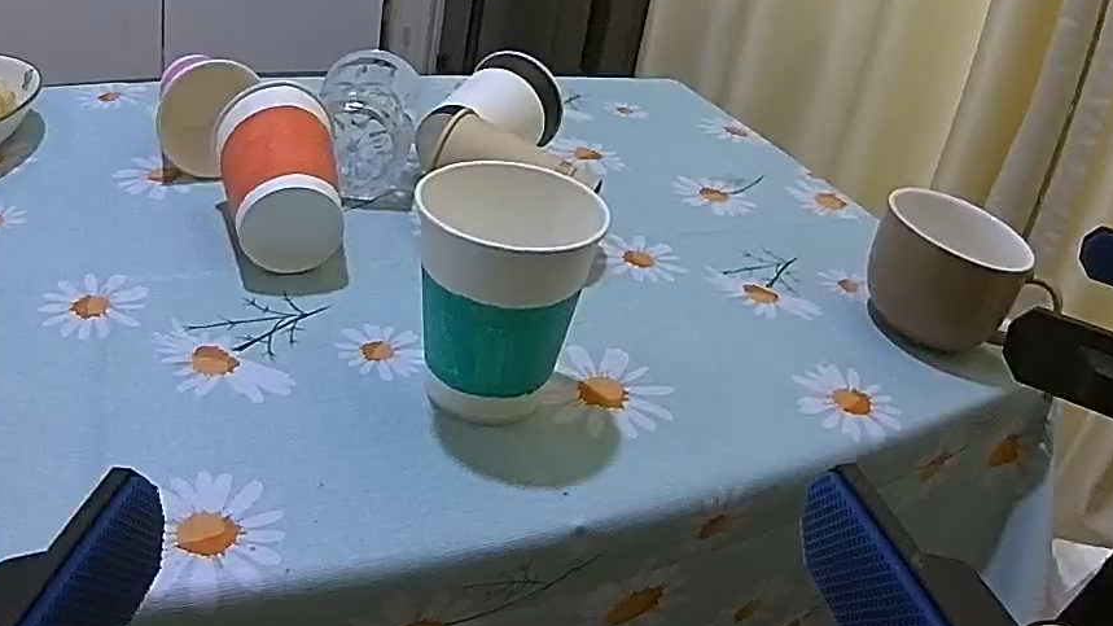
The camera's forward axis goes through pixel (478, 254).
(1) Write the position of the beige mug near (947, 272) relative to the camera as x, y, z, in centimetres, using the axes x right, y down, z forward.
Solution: 25.2, 1.0, 38.8
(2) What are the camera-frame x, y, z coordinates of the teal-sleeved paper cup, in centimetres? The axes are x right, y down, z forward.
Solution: 0.8, 3.4, 30.4
